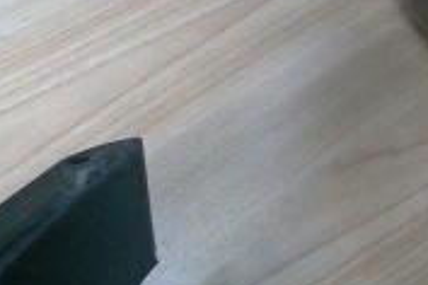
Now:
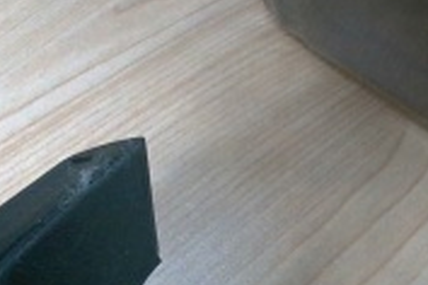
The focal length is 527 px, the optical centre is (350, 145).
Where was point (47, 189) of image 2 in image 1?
on the gripper
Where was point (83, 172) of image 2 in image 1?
on the gripper
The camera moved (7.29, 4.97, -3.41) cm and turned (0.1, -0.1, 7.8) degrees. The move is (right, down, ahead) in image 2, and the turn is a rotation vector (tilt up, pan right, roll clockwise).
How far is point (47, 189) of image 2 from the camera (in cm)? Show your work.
Same point in image 1: it moves with the camera, so can't triangulate
Depth ≈ 7.1 cm
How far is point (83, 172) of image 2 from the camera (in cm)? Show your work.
Same point in image 1: it moves with the camera, so can't triangulate
Depth ≈ 7.6 cm
